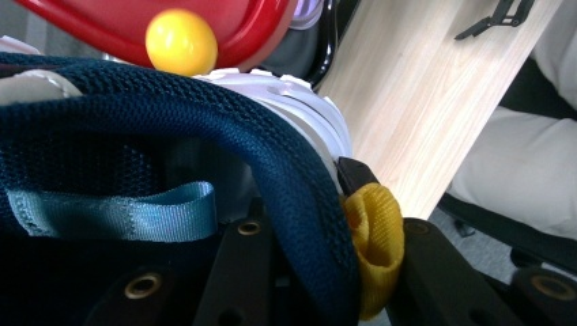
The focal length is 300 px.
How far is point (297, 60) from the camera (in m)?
0.35
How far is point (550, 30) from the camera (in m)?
0.47
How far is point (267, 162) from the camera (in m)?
0.07
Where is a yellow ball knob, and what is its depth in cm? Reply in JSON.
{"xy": [181, 38], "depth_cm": 12.9}
